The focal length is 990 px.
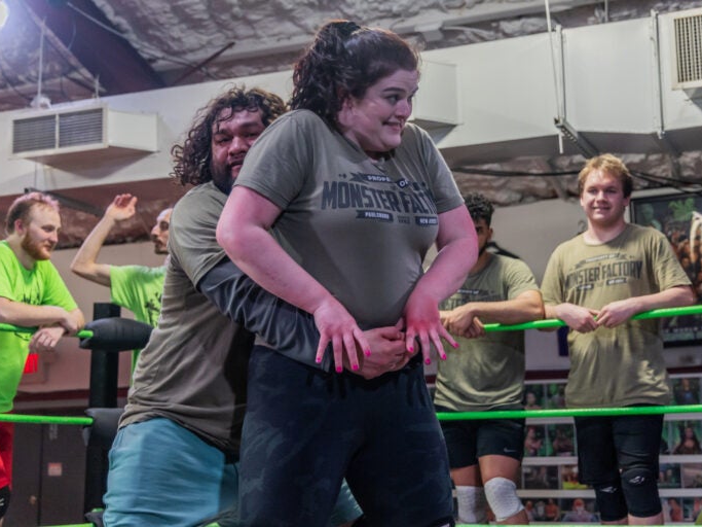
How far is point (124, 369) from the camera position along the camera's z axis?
690 cm

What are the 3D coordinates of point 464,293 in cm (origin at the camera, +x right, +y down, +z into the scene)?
(45, 12, 392)

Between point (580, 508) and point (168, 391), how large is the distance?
4382 millimetres

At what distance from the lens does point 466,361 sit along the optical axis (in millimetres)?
3810

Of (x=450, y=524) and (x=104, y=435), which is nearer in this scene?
(x=450, y=524)

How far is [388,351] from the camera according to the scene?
5.35ft

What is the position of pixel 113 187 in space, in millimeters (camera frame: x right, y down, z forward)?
(-1439, -458, 6014)

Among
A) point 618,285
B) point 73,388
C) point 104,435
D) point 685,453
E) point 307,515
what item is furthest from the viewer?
point 73,388

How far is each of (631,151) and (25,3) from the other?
3.80 m

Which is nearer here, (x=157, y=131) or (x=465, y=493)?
(x=465, y=493)

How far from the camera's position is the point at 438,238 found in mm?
1899

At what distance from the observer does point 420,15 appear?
5974 mm

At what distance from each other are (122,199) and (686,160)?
10.7 feet

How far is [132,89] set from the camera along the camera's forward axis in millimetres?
6616

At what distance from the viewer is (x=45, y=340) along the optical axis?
336 centimetres

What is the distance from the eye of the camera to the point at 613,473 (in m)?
3.50

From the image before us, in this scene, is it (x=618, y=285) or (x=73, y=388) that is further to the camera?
(x=73, y=388)

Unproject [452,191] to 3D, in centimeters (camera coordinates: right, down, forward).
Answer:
(19, -14, 189)

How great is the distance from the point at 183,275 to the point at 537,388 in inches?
175

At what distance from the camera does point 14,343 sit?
3.69m

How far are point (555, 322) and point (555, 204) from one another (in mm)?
2862

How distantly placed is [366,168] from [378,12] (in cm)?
451

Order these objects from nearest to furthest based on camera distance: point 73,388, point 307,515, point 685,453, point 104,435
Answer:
point 307,515, point 104,435, point 685,453, point 73,388
